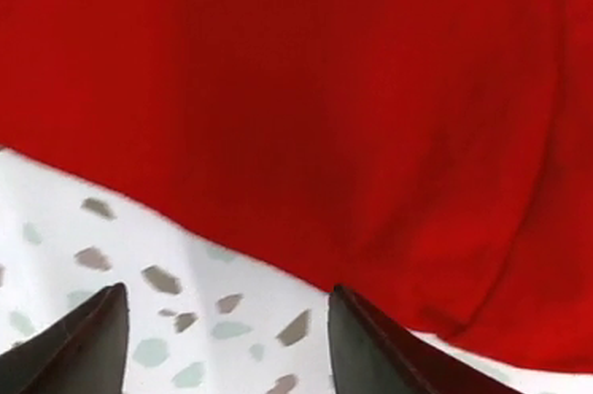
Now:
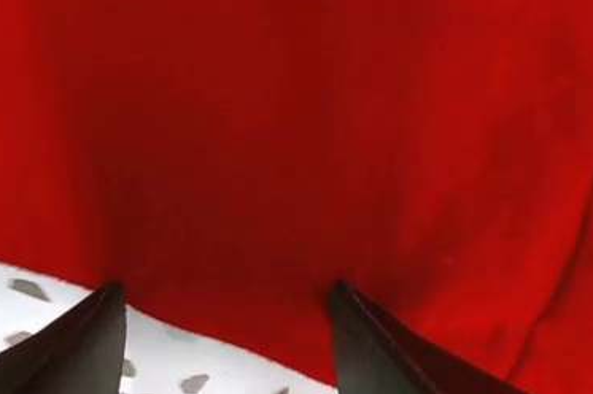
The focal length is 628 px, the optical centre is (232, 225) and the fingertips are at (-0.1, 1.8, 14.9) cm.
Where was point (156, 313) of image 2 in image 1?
[202, 231]
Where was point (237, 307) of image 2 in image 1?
[268, 226]
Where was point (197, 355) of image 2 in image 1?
[234, 273]
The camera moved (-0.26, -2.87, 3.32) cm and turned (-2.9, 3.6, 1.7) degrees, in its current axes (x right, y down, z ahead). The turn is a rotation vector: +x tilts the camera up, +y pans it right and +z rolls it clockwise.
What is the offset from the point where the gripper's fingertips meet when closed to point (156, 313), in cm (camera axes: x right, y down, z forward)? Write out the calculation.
Match in image 1: (202, 231)
Lens distortion: small
With the camera's turn undone = (202, 231) rotated by (2.9, -3.6, -1.7) degrees = (162, 201)
Disparity in y = 201 - 313 = -112 px
Pixels from centre = 201 - 225 = -24 px
Depth = (focal length * move down - pixels from centre * move ahead) / disparity = (628 * (-2.87) - (-24) * 3.32) / (-112) = (-1802.36 - (-79.68)) / (-112) = -1722.68 / (-112) = 15.4 cm
Right of the camera = (x - centre x) * depth / focal length = (156 - 232) * 15.4 / 628 = -1.9 cm
Down from the camera = (y - centre y) * depth / focal length = (313 - 225) * 15.4 / 628 = 2.2 cm
Offset = (right, down, depth) - fingertips = (-1.9, 2.2, 15.4) - (-0.1, 1.8, 14.9) = (-1.8, 0.4, 0.5) cm
If I closed now, would that point be between the fingertips? yes
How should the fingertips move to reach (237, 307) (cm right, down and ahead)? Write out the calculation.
Match in image 1: (268, 226)
Lens distortion: small
With the camera's turn undone = (268, 226) rotated by (2.9, -3.6, -1.7) degrees = (228, 194)
Disparity in y = 194 - 307 = -113 px
Pixels from centre = 194 - 225 = -31 px
Depth = (focal length * move down - pixels from centre * move ahead) / disparity = (628 * (-2.87) - (-31) * 3.32) / (-113) = (-1802.36 - (-102.92)) / (-113) = -1699.44 / (-113) = 15.0 cm
Right of the camera = (x - centre x) * depth / focal length = (237 - 232) * 15.0 / 628 = 0.1 cm
Down from the camera = (y - centre y) * depth / focal length = (307 - 225) * 15.0 / 628 = 2.0 cm
Offset = (right, down, depth) - fingertips = (0.1, 2.0, 15.0) - (-0.1, 1.8, 14.9) = (0.2, 0.2, 0.1) cm
If I closed now, would that point be between the fingertips? yes
